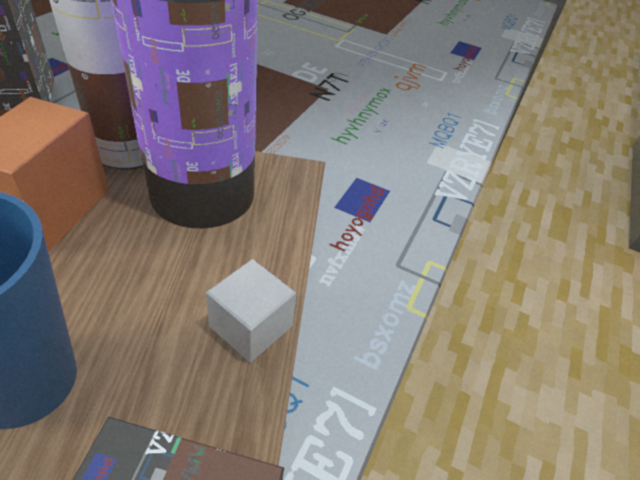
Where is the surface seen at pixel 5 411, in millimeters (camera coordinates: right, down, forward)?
(-139, 76, 214)

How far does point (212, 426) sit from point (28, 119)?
21.2 centimetres

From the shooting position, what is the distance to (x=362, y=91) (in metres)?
0.495

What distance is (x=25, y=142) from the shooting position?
277 mm

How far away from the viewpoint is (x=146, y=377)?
10.03 inches

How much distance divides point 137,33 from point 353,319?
0.197m

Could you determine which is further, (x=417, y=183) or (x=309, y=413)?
(x=417, y=183)

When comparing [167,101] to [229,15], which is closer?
[229,15]

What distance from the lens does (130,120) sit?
0.337 m

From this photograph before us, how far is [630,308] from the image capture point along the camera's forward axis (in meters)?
1.234

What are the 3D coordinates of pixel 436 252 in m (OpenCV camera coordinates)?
(0.083, 0.009, 0.345)

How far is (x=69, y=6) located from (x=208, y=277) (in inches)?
6.97

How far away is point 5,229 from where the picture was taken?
0.209m

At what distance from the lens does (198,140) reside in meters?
0.282

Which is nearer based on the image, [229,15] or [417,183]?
[229,15]

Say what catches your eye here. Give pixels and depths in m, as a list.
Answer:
- cube (251, 309): 0.251 m

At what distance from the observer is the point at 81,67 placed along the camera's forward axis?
1.006 feet

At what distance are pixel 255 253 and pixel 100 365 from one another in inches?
4.52
